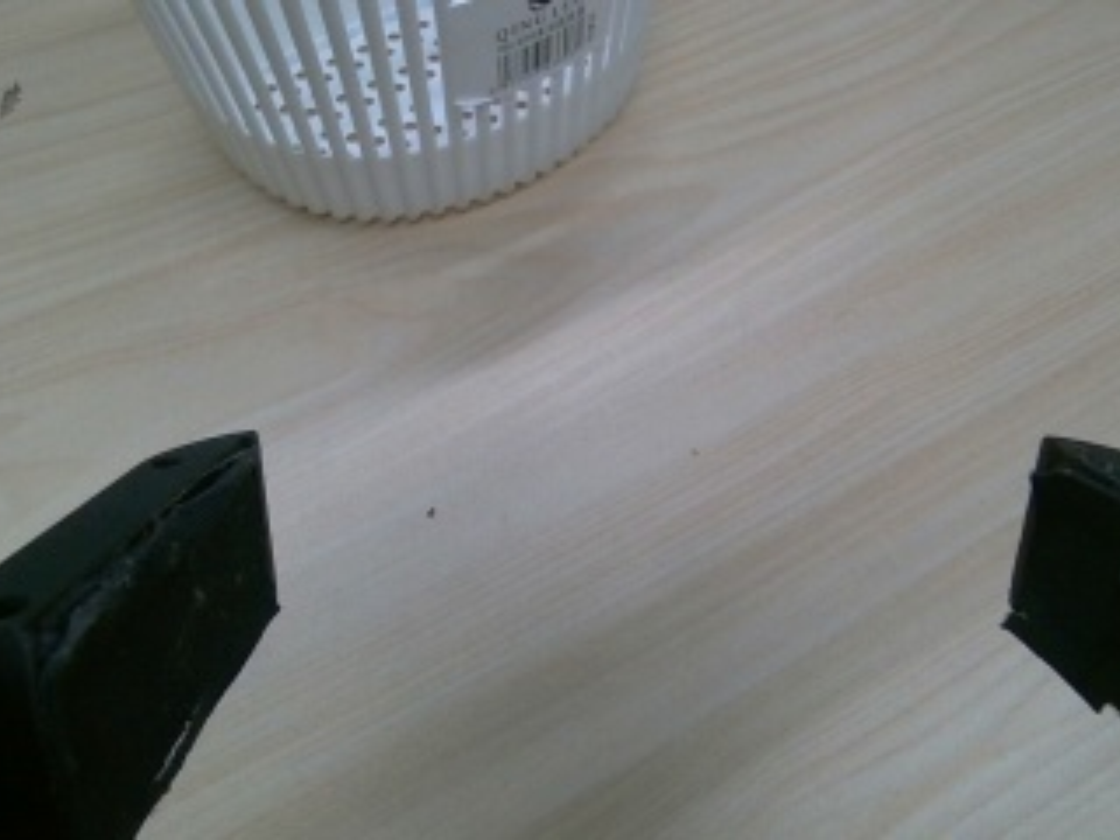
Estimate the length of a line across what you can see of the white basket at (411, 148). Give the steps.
Actual size ≈ 12.3 cm
Edge pixels: (197, 110), (617, 110)
Size in the image = 617 − 197 = 420 px
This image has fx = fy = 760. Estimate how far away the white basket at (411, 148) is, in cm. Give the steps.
Distance = focal length × actual size / size in the image = 760 × 12.3 / 420 = 22.3 cm
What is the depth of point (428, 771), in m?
0.169
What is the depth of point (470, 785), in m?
0.168
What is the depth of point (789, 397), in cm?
21.5
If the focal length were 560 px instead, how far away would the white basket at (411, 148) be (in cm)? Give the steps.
Distance = focal length × actual size / size in the image = 560 × 12.3 / 420 = 16.4 cm
